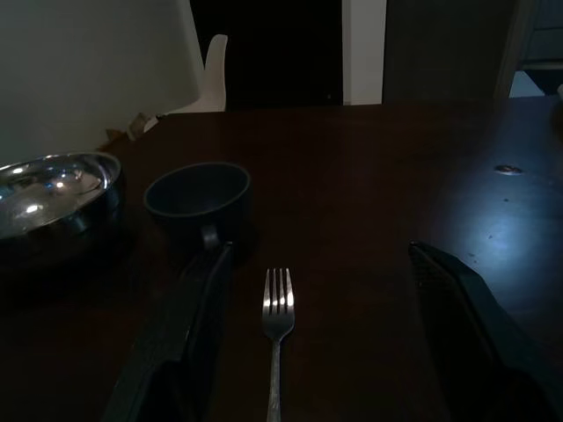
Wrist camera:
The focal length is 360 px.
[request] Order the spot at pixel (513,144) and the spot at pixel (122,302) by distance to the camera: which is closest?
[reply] the spot at pixel (122,302)
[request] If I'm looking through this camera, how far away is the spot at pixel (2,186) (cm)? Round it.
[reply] 35 cm
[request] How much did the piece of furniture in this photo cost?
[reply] Can't tell from the photo.
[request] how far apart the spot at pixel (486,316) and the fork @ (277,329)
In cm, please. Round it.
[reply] 19 cm
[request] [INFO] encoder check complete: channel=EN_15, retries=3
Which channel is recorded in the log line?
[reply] The log line records channel EN_15.
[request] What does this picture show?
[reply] A dimly lit dark table holds a fork, a dark mug and a shiny metal bowl, with two dark gripper fingers reaching in from the bottom.
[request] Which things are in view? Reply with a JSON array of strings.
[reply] ["fork", "dark mug", "shiny metal bowl", "dark table", "gripper fingers", "pale chair-like object"]
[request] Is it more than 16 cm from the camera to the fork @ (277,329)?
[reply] yes
